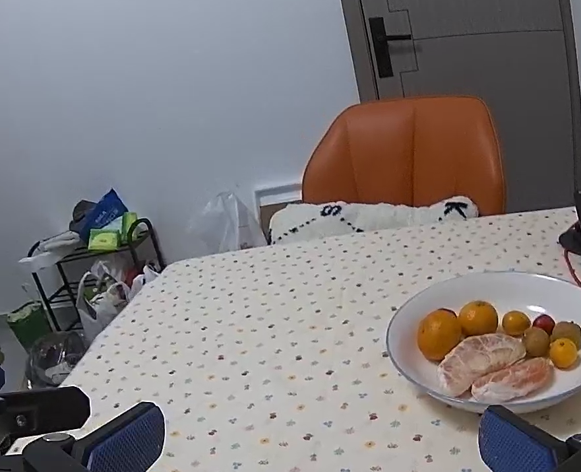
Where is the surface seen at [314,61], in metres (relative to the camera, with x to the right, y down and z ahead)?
(0.087, -0.697, 1.873)

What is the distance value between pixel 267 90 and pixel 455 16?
0.805 meters

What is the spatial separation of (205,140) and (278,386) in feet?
5.693

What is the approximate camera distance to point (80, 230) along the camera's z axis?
210.5 centimetres

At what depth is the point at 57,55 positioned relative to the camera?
6.566ft

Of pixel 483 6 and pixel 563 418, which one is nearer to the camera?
pixel 563 418

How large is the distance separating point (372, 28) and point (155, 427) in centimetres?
189.5

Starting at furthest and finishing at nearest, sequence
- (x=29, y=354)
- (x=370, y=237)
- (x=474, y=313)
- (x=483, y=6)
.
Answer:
(x=29, y=354) > (x=483, y=6) > (x=370, y=237) > (x=474, y=313)

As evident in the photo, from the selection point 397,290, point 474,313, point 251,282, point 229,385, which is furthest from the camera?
point 251,282

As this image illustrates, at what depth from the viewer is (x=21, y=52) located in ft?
6.621

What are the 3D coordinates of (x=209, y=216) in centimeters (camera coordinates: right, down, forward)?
(-31.3, -7.7, 188.8)

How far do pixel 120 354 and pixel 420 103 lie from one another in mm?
832

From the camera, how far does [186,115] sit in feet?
6.659

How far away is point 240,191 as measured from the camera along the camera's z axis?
2.114 meters

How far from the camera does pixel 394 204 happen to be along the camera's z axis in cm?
109.8

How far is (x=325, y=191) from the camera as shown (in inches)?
44.41

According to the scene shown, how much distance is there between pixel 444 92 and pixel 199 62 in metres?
0.995

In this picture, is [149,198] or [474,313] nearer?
[474,313]

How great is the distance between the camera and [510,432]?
0.340 feet

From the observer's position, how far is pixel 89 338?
1.914 m

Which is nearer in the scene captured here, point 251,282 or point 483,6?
point 251,282

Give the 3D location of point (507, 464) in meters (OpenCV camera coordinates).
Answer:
(0.053, 0.055, 0.102)

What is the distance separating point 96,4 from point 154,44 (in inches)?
14.12
